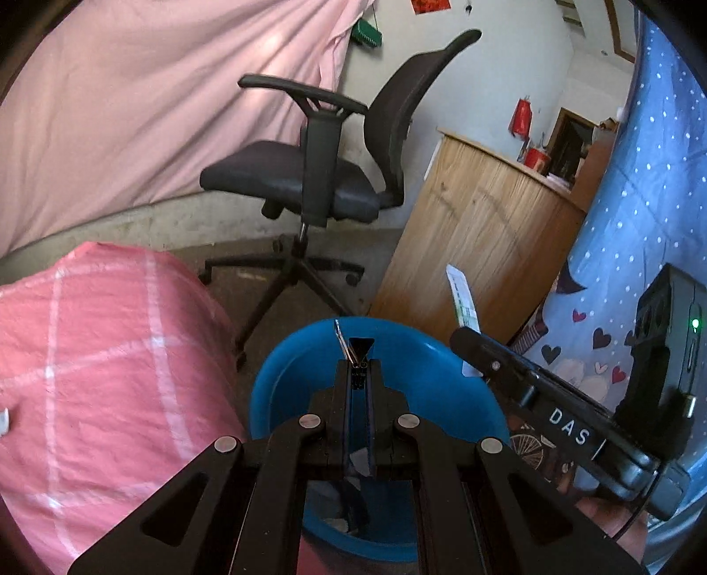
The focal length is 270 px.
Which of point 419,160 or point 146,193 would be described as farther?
point 419,160

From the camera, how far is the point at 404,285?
741 mm

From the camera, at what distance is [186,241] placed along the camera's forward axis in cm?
99.5

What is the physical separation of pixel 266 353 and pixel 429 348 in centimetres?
59.3

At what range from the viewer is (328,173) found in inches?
17.78

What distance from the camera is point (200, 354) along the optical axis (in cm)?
17.4

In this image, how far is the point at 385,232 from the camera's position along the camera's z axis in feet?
5.498

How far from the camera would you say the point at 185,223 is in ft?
3.091

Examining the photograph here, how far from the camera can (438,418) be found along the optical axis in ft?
1.035

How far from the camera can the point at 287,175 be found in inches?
20.12

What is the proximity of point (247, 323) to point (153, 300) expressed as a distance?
0.589 metres

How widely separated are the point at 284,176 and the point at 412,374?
1.458 ft

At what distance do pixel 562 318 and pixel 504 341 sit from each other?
0.310 meters

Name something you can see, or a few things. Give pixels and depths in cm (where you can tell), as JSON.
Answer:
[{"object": "table", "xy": [89, 354]}, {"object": "black office chair", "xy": [318, 177], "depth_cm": 45.3}, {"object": "wooden cabinet", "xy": [477, 239], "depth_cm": 55.1}, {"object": "blue patterned curtain", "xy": [641, 221]}, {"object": "blue basin", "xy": [301, 389], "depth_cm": 27.3}, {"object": "small wrapper", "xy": [3, 420]}]

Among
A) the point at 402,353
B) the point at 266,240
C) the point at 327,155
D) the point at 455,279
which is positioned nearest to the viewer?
the point at 455,279

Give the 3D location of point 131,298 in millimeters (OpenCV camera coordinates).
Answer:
(-182, 0, 166)

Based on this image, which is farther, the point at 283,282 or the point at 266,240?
the point at 266,240

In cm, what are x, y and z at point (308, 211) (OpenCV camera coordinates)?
(-9.0, -16.7, 49.7)
